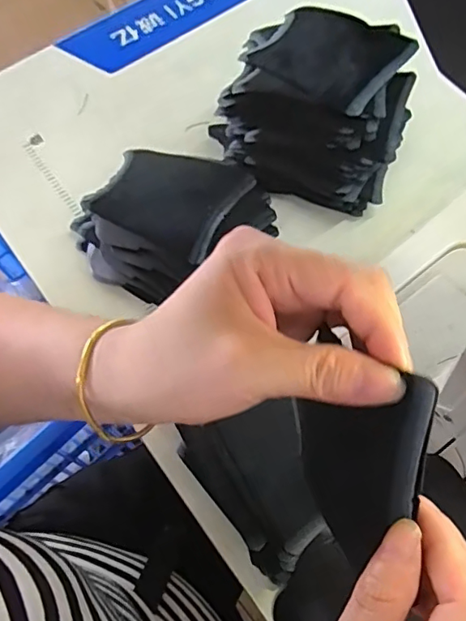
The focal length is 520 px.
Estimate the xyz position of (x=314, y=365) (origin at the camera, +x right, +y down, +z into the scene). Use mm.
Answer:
(31, 22, 189)

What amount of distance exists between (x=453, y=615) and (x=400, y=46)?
0.42m

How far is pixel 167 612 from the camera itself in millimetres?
381

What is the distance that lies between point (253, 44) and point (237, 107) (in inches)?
2.26

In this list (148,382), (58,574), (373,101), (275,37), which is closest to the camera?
(148,382)

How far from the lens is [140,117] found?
0.55 meters

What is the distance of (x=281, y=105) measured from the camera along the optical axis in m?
0.44

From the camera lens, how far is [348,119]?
41.1 centimetres

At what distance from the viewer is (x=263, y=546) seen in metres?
0.32

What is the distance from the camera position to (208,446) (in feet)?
1.15

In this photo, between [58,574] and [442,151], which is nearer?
[58,574]

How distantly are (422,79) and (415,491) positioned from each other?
1.362 feet

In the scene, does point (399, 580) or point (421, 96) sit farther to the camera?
point (421, 96)

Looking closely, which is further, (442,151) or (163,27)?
(163,27)

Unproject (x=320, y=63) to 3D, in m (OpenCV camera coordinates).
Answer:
(0.073, -0.184, 0.438)

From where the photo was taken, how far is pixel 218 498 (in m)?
0.34

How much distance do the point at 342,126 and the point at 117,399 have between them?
0.963 feet

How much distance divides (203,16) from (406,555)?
59.5cm

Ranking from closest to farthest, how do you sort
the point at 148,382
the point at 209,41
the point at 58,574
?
the point at 148,382, the point at 58,574, the point at 209,41

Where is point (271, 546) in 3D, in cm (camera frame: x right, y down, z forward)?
(2.6, 15.6, 31.6)

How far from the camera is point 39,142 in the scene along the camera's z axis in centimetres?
55.3

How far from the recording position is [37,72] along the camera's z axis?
585 millimetres

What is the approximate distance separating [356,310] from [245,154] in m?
0.31
